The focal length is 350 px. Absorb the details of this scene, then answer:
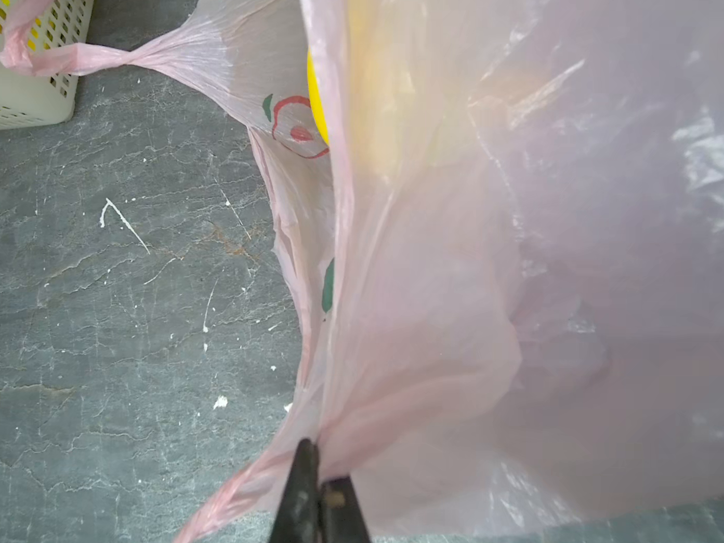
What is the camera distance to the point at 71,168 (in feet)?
0.952

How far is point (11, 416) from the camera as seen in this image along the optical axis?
0.258 meters

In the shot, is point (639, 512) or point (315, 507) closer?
point (315, 507)

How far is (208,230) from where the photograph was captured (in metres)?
0.268

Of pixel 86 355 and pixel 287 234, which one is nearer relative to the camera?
pixel 287 234

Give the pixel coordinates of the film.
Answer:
(545,213)

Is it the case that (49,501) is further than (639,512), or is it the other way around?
(49,501)

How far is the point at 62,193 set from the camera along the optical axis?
287 mm

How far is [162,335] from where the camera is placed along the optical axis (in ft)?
0.844

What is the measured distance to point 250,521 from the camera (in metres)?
0.231

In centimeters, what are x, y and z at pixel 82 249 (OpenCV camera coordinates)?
(-24.2, -1.8, 27.6)

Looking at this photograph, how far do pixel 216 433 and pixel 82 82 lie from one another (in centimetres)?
33.1

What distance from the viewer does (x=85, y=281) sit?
0.271 meters

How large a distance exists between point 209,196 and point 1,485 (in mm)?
266

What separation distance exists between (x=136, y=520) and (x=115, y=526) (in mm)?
17

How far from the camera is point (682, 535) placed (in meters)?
0.213

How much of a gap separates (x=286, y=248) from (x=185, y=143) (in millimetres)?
138

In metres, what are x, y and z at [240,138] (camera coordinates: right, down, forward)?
(-0.103, -0.104, 0.277)
